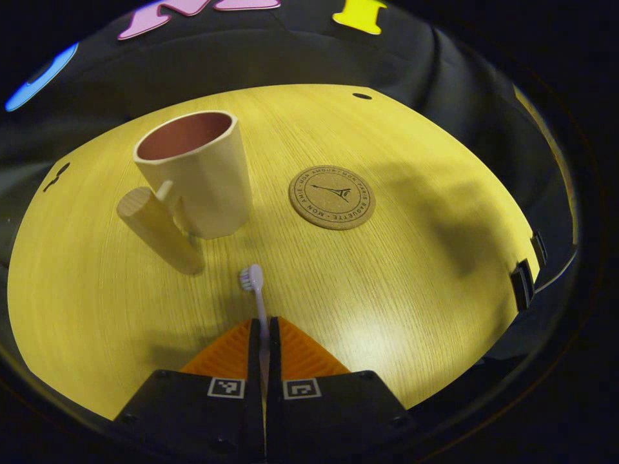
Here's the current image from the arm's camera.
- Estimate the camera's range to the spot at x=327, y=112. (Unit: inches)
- 13.5 inches
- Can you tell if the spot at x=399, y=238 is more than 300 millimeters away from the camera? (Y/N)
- N
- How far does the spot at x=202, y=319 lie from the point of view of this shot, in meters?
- 0.137 meters
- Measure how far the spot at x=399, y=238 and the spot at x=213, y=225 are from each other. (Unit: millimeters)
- 180 millimeters
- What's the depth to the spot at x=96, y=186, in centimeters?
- 19.4 centimeters
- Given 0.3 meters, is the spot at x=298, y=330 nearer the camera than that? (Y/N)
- Y
